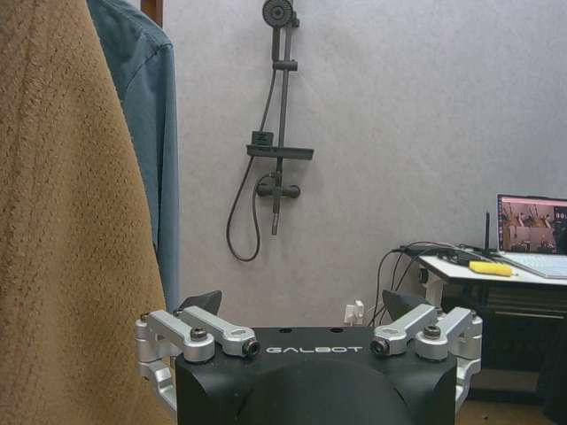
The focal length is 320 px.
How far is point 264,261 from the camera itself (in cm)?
144.6

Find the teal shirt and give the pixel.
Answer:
[151, 133]

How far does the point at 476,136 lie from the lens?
1.36 meters

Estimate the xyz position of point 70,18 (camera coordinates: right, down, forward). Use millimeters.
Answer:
(-152, -141, 234)

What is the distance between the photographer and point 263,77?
1.36 metres

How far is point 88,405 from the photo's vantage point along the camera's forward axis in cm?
25.3

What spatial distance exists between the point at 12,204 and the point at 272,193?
116.7 cm

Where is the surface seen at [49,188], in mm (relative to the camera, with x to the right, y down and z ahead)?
(-157, -15, 218)

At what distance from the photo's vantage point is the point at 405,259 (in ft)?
4.61

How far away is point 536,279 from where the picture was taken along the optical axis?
3.236ft

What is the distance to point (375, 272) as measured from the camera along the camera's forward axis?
1.43m

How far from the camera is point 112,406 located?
0.27 metres

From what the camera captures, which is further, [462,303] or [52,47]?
[462,303]

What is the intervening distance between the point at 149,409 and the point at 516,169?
5.312 ft

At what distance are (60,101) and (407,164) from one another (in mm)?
1363

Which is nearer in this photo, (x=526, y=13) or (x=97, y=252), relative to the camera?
(x=97, y=252)

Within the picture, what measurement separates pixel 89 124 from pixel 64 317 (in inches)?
5.79
